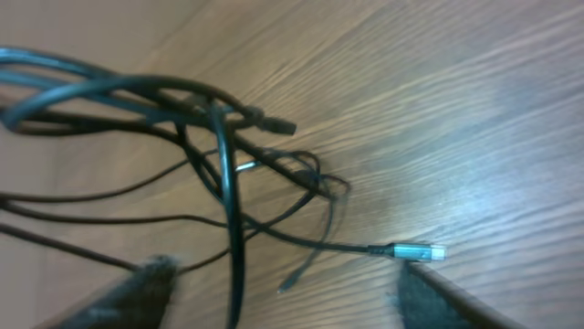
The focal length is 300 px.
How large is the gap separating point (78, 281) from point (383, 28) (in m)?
0.829

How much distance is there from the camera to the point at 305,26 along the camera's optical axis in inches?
17.95

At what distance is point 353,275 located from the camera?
33.5 centimetres

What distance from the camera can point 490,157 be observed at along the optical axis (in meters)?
0.284

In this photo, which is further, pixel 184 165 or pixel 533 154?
pixel 184 165

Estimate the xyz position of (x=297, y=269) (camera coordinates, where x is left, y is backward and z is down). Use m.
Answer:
(-0.011, -0.375, 0.134)

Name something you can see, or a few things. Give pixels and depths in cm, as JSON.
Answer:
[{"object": "silver plug", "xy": [419, 251], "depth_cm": 30.1}]

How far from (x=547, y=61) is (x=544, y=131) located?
6.7 centimetres

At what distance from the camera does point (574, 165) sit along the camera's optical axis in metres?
0.249

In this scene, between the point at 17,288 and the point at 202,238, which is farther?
the point at 17,288

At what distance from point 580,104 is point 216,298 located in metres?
0.478

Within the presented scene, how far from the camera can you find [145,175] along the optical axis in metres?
0.621

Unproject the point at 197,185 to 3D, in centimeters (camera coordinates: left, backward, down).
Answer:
(16.1, -51.9, 3.9)

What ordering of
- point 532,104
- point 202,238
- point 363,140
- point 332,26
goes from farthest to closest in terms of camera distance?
point 202,238, point 332,26, point 363,140, point 532,104

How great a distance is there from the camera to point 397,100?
348mm

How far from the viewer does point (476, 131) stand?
0.295 metres

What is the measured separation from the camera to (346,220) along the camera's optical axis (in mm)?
353

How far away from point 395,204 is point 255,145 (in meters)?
0.228
